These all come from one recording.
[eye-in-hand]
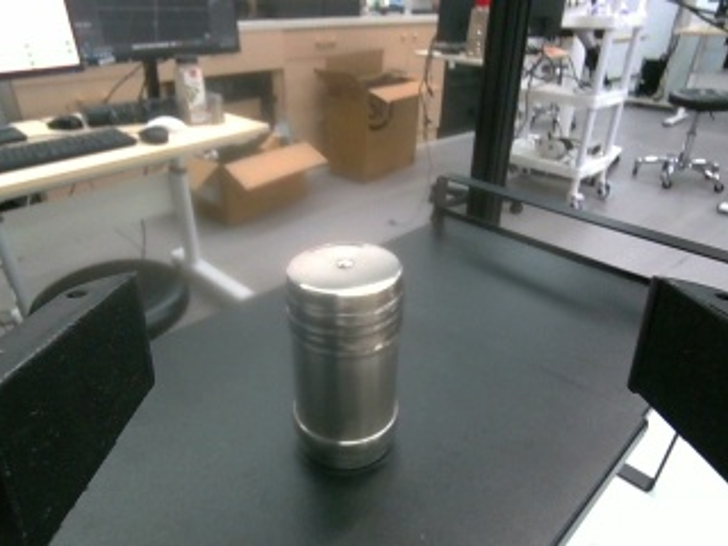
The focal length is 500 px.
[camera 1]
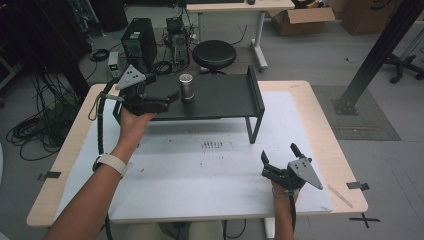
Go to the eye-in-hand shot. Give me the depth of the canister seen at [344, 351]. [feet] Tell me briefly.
Measured from the camera, the canister seen at [344, 351] is 0.5 ft away.
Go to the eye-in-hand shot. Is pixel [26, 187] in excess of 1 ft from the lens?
yes
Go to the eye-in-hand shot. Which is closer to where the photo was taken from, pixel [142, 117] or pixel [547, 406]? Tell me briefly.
In the comparison between pixel [142, 117] and pixel [547, 406], the closer to the camera is pixel [547, 406].
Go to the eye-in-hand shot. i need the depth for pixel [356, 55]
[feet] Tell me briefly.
The estimated depth of pixel [356, 55] from the camera is 9.4 ft.
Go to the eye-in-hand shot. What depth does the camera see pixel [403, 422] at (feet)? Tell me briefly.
In camera coordinates, pixel [403, 422] has a depth of 0.7 ft.
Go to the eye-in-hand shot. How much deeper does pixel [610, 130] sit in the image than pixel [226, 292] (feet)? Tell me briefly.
Relative to the camera, pixel [610, 130] is deeper than pixel [226, 292] by 3.1 ft.
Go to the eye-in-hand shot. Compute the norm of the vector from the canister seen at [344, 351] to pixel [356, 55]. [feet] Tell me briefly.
Measured in 3D, the distance from the canister seen at [344, 351] to pixel [356, 55] is 9.8 ft.
